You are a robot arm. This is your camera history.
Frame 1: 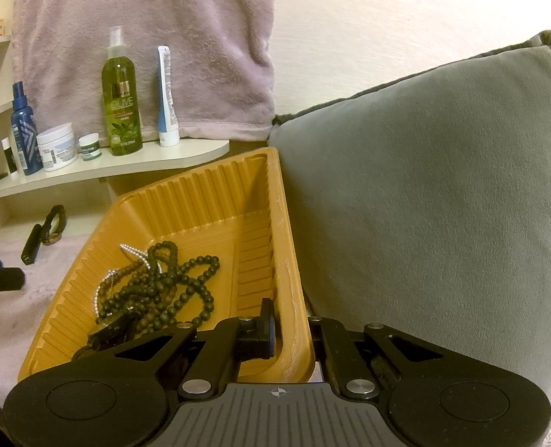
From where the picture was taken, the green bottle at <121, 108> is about 0.29 metres away.
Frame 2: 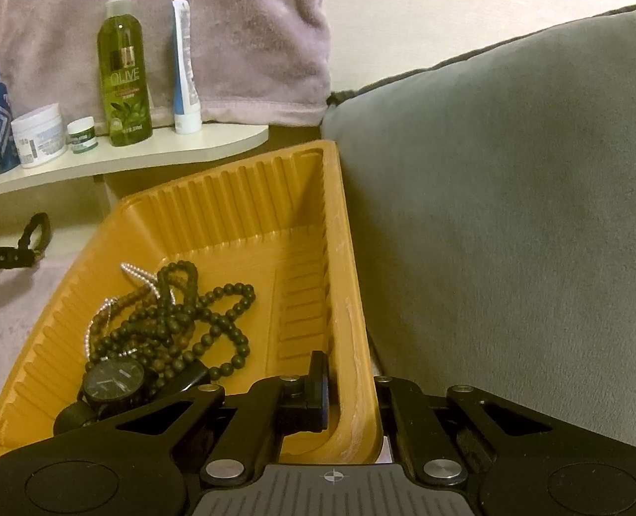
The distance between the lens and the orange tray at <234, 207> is 0.31 metres.
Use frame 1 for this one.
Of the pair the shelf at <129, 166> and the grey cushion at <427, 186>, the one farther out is the shelf.
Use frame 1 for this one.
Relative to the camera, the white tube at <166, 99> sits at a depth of 0.31 metres.
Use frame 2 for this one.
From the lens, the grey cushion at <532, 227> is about 0.14 metres away.
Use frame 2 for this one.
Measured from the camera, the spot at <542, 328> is 0.14 metres away.
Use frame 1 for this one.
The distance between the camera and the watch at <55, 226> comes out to 0.34 metres.
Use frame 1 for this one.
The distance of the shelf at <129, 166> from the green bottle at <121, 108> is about 0.08 metres.
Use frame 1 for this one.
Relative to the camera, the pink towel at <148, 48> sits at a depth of 0.29 metres.
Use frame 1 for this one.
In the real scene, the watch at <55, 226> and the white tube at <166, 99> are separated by 0.26 metres, point to point.
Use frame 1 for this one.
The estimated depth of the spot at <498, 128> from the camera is 0.12 metres.
